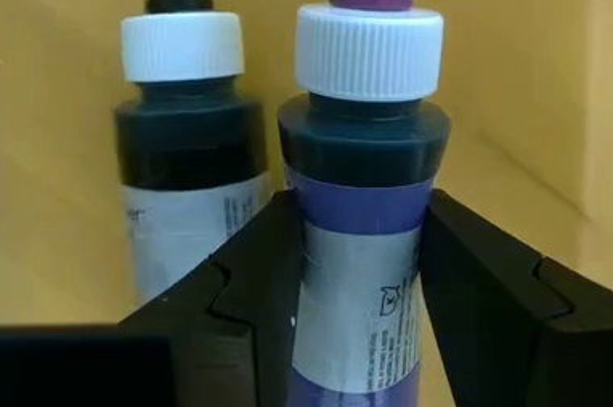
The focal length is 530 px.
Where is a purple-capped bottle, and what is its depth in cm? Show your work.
Pixel: (365, 151)
Opposite edges: (281, 140), (446, 140)
Size in the image = 446 - 281 = 165 px
True size ≈ 3.0 cm
Distance = focal length × true size / size in the image = 530 × 3.0 / 165 = 9.6 cm
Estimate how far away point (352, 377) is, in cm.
9.9
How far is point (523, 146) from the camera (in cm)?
14.7
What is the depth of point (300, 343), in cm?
10.3
